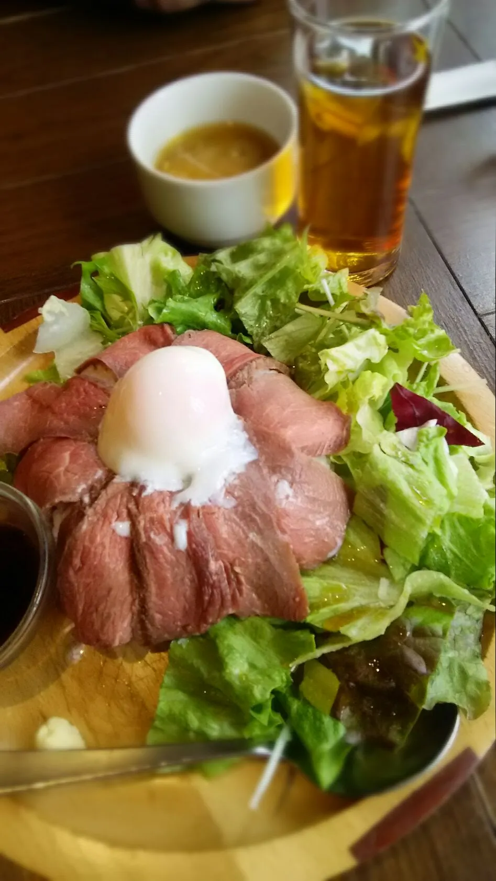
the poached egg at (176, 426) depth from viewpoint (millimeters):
303
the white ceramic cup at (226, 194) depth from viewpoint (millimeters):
389
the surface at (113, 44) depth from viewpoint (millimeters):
564
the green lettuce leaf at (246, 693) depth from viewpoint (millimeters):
295
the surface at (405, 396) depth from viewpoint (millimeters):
335
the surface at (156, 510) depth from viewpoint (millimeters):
306
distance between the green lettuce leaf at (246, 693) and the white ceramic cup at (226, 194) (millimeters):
202
